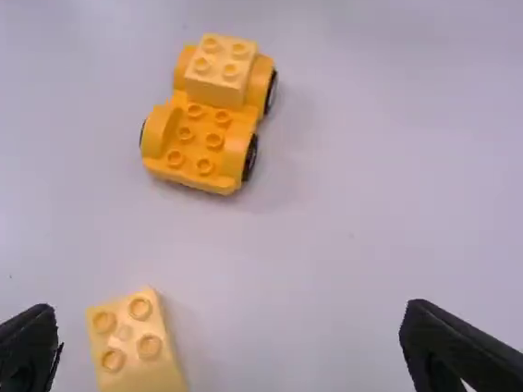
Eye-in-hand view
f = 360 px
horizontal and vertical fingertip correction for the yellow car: left by 2 centimetres; up by 1 centimetre
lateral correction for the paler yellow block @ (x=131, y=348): left
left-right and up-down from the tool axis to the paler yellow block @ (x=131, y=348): left by 4 centimetres; down by 5 centimetres
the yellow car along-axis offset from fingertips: 12 centimetres
